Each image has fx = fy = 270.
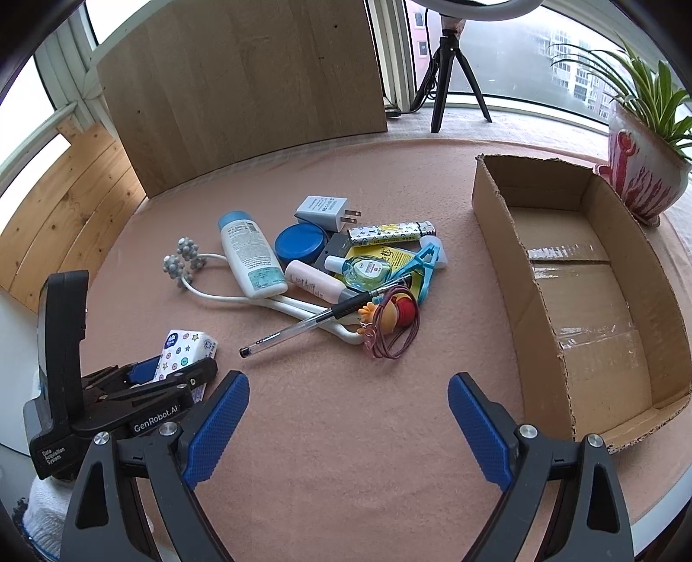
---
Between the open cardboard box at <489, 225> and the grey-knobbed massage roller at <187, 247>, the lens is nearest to the open cardboard box.
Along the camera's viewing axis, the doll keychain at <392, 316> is 185 millimeters out.
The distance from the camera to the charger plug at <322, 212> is 255 millimeters.
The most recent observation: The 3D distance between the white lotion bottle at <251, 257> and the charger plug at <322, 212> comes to 83 millimeters.
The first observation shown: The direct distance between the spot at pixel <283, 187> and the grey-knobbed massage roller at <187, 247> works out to 154 millimeters.
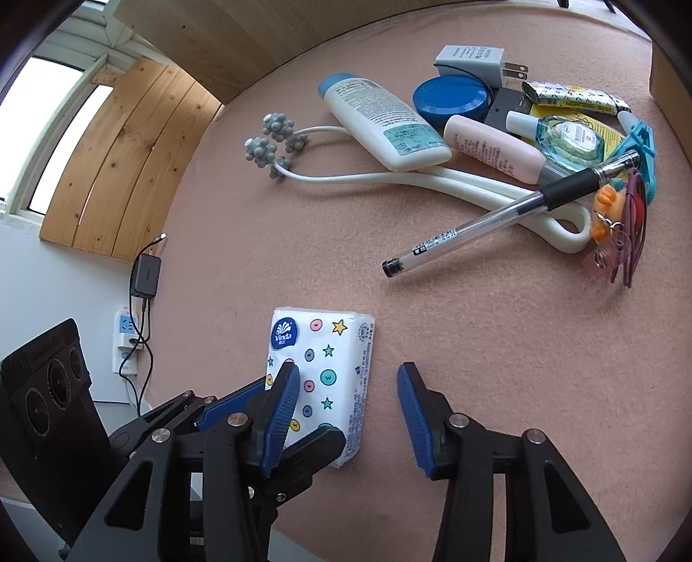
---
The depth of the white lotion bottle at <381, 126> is 120 millimeters.
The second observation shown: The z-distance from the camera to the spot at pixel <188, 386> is 241 millimeters.
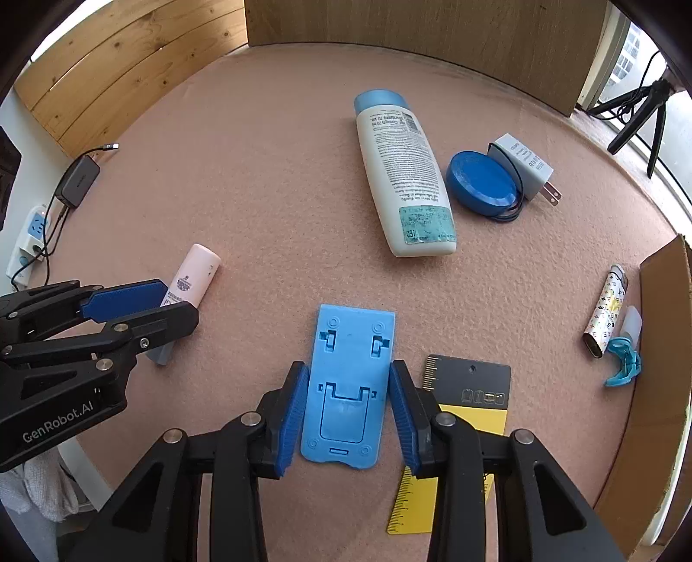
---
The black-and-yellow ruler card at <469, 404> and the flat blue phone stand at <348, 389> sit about 62 millimeters from each other.
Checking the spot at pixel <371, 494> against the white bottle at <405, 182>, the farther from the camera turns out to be the white bottle at <405, 182>.
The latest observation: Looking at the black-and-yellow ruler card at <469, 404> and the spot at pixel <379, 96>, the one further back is the spot at pixel <379, 96>.
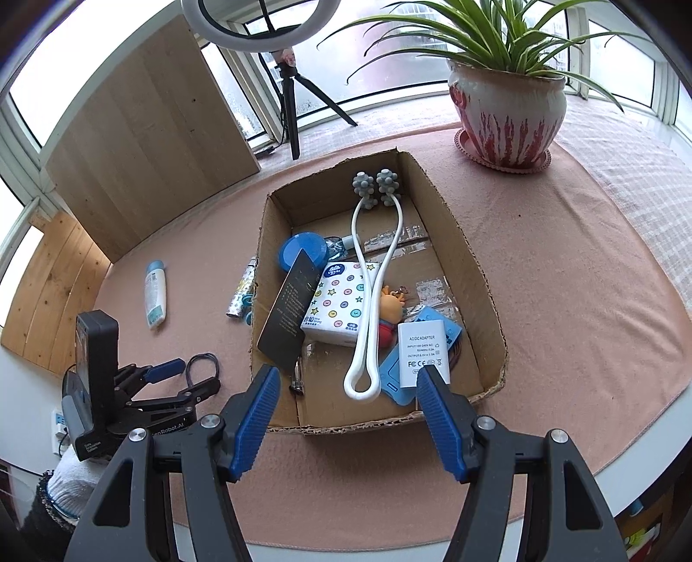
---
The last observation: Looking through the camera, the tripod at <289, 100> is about 371 millimeters away.
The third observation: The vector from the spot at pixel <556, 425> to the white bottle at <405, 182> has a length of 165 millimeters.
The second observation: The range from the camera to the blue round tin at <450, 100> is 120 millimeters.
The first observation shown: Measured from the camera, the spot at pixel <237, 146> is 405 millimeters away.
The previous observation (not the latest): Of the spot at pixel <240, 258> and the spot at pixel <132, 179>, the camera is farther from the spot at pixel <132, 179>.
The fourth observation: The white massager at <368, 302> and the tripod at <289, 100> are 414 millimeters apart.
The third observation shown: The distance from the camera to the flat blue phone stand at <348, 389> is 116 millimeters.
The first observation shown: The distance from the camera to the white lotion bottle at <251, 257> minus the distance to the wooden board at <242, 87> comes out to -87 millimeters.
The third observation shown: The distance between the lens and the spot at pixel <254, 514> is 43 millimeters.
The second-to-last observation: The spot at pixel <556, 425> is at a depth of 107 millimeters.
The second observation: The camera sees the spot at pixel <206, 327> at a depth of 233 millimeters.
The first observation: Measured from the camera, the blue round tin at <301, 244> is 250 millimeters away.
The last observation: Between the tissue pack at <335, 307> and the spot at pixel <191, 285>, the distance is 267 millimeters.
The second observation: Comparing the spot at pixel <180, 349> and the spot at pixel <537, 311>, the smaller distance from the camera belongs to the spot at pixel <537, 311>.
